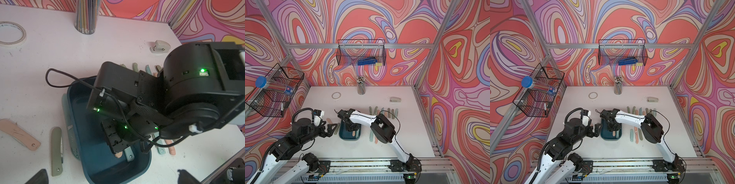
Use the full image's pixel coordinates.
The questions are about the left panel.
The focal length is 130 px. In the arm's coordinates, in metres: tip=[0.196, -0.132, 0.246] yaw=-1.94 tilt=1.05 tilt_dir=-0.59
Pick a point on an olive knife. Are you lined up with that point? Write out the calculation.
Olive knife: pixel (56, 151)
Spot straight below the gripper: (73, 182)
Offset right in the picture ≈ -0.047 m
Offset up in the picture ≈ 0.057 m
Picture right, in the arm's axes = (cos(yaw), sin(yaw)) = (cos(-1.94), sin(-1.94)) = (-0.361, -0.933)
Picture up, in the arm's axes = (-sin(yaw), cos(yaw)) = (0.933, -0.361)
Move = offset right × picture right + offset up × picture up = -0.047 × (-0.361, -0.933) + 0.057 × (0.933, -0.361) = (0.070, 0.023) m
Goal = tip + move = (0.196, -0.132) + (0.070, 0.023) = (0.266, -0.109) m
Distance to move = √(0.070² + 0.023²) = 0.074 m
Lined up (within 0.02 m)? 0.074 ≥ 0.02, so no
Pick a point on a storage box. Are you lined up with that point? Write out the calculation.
Storage box: pixel (105, 176)
Spot straight below the gripper: (73, 182)
Offset right in the picture ≈ 0.068 m
Offset up in the picture ≈ 0.011 m
Picture right, in the arm's axes = (cos(yaw), sin(yaw)) = (cos(-1.94), sin(-1.94)) = (-0.361, -0.933)
Picture up, in the arm's axes = (-sin(yaw), cos(yaw)) = (0.933, -0.361)
Move = offset right × picture right + offset up × picture up = 0.068 × (-0.361, -0.933) + 0.011 × (0.933, -0.361) = (-0.014, -0.067) m
Goal = tip + move = (0.196, -0.132) + (-0.014, -0.067) = (0.182, -0.199) m
Distance to move = √((-0.014)² + (-0.067)²) = 0.068 m
Lined up (within 0.02 m)? 0.068 ≥ 0.02, so no
